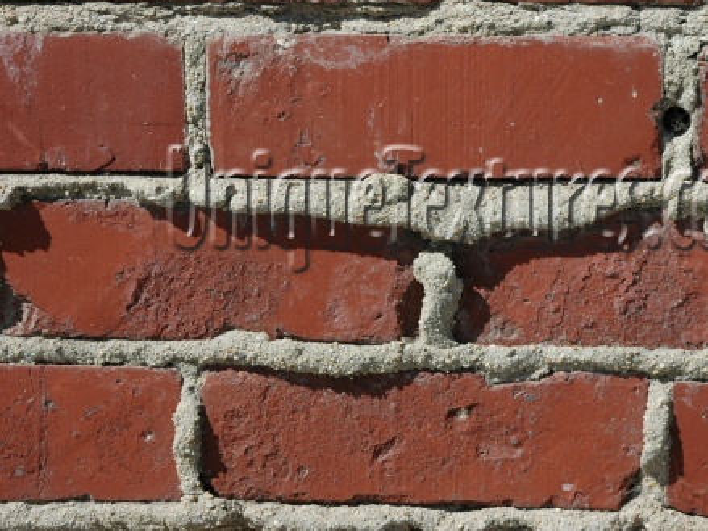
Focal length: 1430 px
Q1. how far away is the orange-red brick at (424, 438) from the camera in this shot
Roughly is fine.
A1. 0.65 meters.

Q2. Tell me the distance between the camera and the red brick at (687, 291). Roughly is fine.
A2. About 0.64 meters.

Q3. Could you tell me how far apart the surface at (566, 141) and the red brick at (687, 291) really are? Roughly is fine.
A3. 0.09 meters

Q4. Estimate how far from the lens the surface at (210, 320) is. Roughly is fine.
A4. About 0.66 meters.

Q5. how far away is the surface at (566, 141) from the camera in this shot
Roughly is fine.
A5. That's 0.64 meters.

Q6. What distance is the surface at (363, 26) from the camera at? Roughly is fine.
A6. Maybe 0.64 meters.

